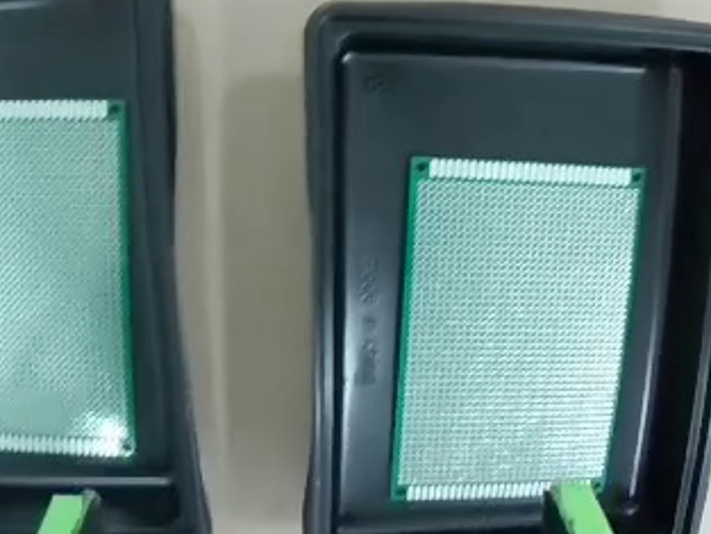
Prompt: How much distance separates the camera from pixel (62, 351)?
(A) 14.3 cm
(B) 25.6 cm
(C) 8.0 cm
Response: B

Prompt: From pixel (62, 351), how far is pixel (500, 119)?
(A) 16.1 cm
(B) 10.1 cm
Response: A

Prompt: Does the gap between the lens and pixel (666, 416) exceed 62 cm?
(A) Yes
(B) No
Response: B

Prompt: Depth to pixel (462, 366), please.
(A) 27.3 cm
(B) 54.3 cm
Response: A

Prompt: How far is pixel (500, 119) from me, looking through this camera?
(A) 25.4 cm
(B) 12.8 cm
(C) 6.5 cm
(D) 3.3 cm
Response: A

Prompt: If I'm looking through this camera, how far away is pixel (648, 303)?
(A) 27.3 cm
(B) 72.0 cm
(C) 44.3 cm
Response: A

